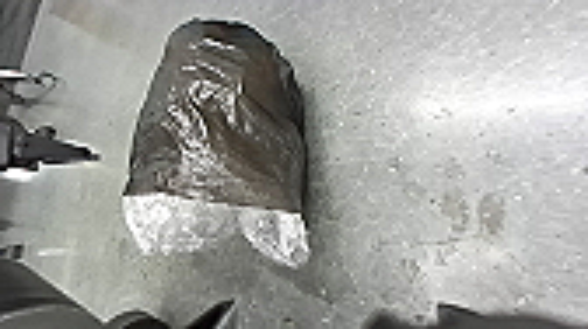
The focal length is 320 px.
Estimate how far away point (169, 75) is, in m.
0.442
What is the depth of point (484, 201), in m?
0.373
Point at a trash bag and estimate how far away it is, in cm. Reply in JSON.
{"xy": [215, 187], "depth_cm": 38.5}
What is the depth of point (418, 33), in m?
0.468
